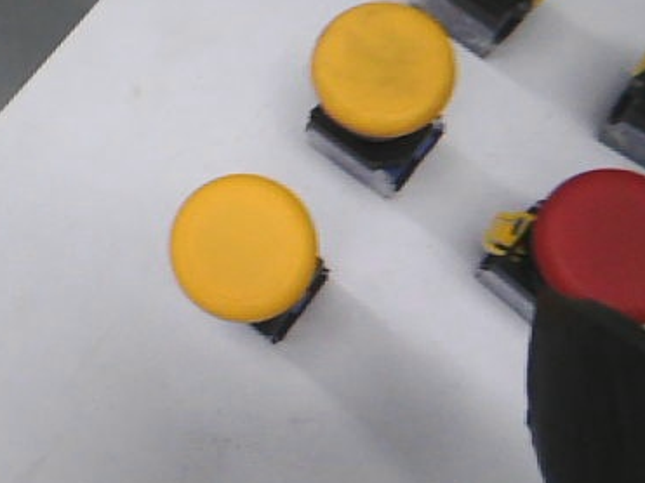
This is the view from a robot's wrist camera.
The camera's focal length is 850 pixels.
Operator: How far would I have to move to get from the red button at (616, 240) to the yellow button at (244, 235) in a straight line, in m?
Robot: 0.090
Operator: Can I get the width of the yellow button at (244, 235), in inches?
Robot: 1.5
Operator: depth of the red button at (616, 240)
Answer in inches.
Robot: 8.2
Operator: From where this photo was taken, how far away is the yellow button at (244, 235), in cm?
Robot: 21.9
